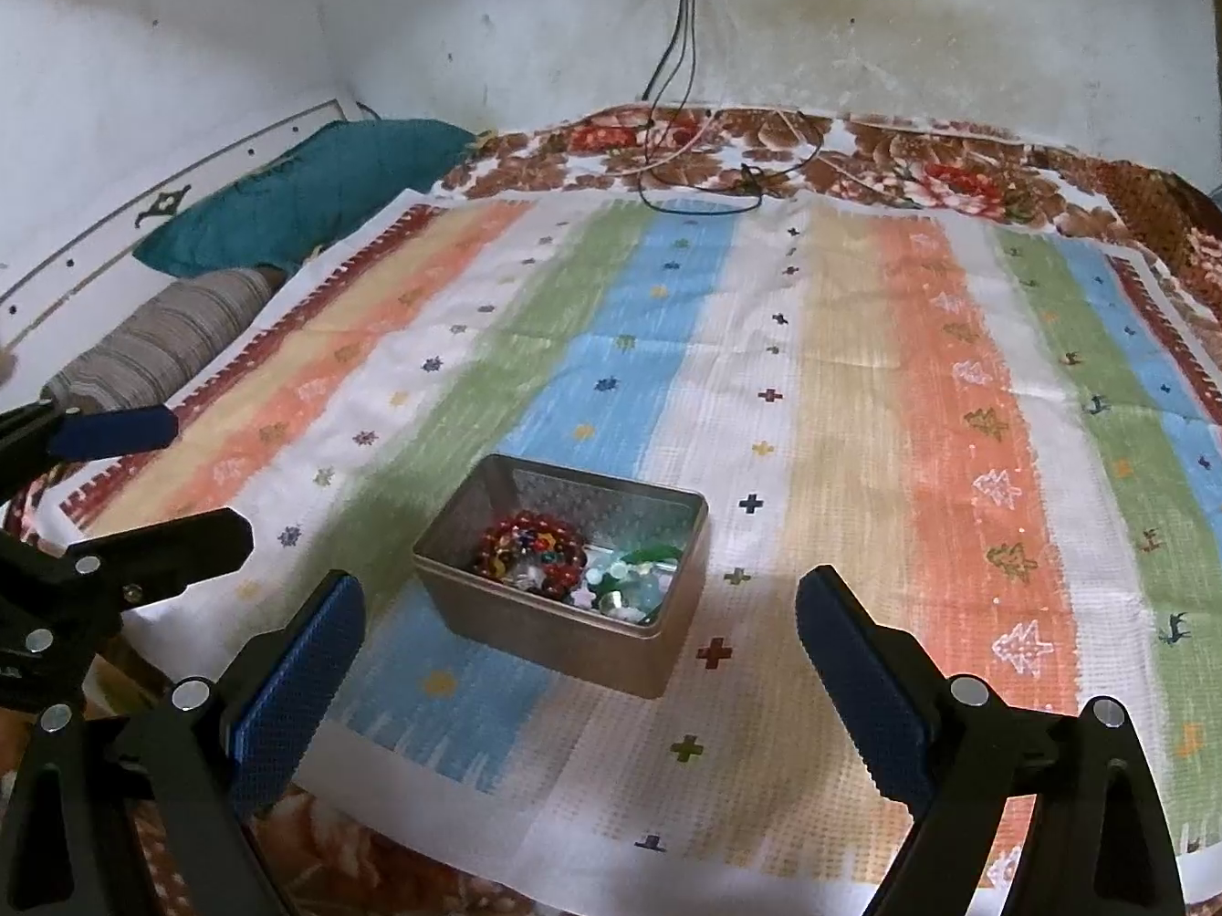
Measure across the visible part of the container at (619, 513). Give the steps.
Physical size ≈ 11.2 cm
Edge pixels: (531, 660), (585, 472)
Size in the image = √((585 - 531)² + (660 - 472)²) = 196 px
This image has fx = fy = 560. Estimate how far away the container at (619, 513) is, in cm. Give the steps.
Distance from the camera = focal length · physical size / size in the image = 560 · 11.2 / 196 = 32.0 cm
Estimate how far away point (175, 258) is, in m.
0.81
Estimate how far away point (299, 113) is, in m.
1.07
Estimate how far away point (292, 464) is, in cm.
45.5
